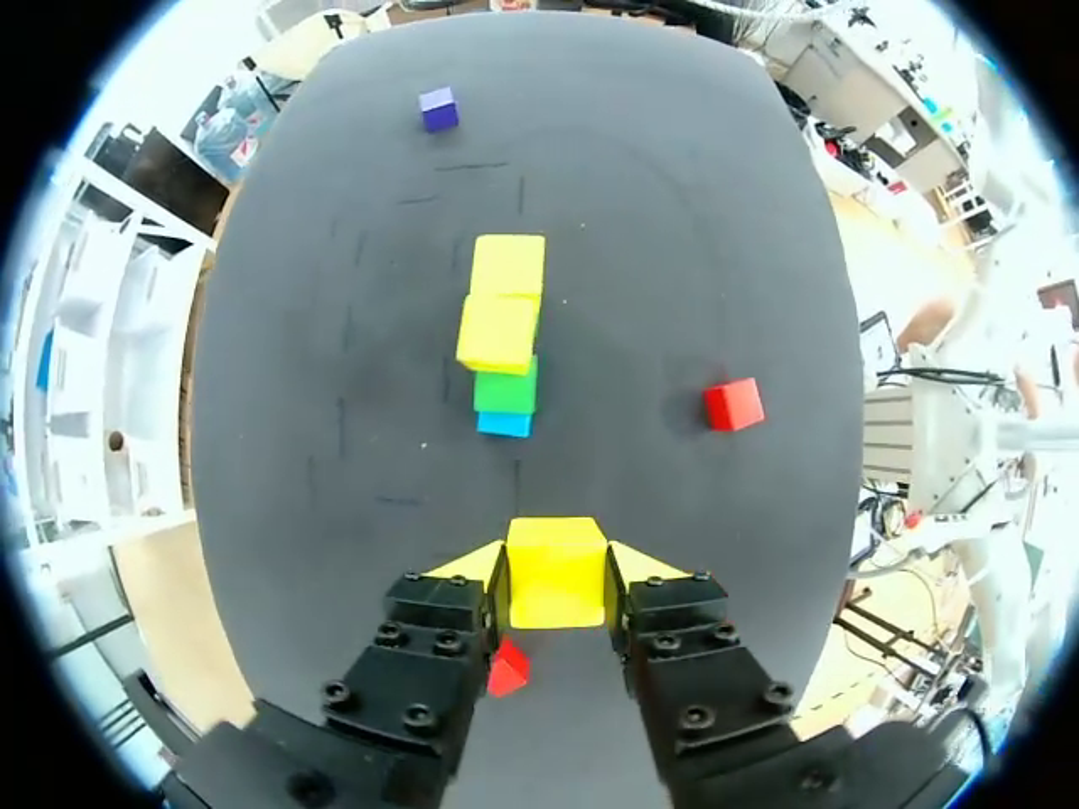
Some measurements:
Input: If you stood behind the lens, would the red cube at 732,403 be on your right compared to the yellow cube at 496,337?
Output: yes
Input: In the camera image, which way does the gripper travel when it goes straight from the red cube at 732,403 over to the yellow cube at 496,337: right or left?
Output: left
